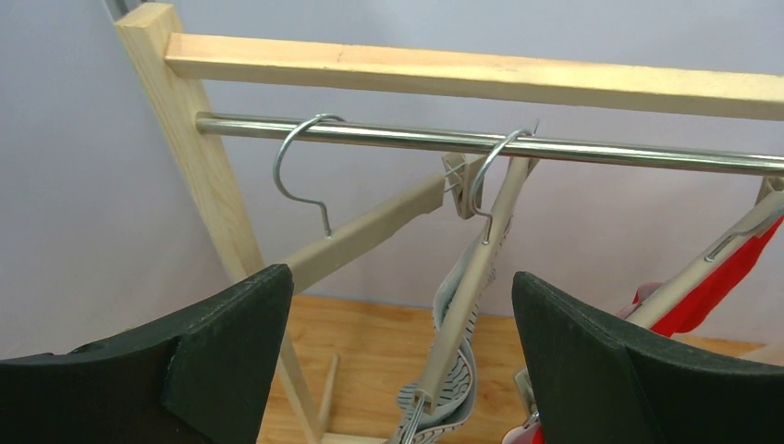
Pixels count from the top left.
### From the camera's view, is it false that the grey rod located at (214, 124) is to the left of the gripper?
no

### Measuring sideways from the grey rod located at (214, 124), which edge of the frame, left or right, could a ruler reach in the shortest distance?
left

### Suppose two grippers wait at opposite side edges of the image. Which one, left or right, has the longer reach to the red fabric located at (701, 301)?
left

